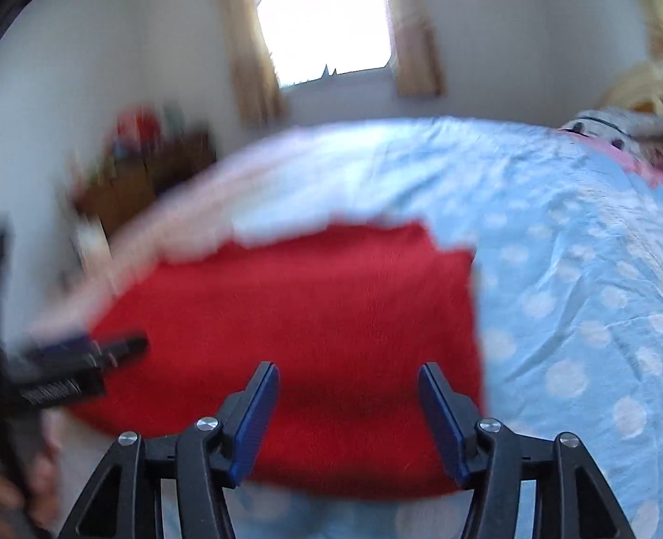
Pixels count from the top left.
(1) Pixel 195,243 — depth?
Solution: 39.7 centimeters.
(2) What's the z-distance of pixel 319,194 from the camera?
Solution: 44.9 centimeters.
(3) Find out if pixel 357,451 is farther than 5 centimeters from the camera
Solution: Yep.
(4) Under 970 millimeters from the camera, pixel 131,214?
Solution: Nope.
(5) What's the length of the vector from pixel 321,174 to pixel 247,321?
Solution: 40.5 centimeters.
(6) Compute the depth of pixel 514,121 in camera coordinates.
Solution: 159.5 centimeters.
